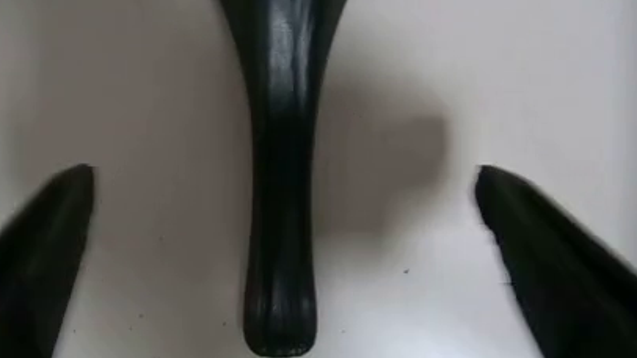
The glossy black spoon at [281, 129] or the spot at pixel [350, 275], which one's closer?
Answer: The glossy black spoon at [281, 129].
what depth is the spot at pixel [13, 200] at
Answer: 15.0 centimeters.
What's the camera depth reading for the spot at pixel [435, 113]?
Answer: 16.3 centimeters.
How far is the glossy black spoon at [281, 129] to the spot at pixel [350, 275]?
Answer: 5.7 centimeters.
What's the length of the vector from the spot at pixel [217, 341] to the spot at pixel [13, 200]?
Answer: 7.9 centimeters.
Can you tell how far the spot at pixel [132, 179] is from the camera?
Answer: 15.6 centimeters.
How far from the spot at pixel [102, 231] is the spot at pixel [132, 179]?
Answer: 1.9 centimeters.
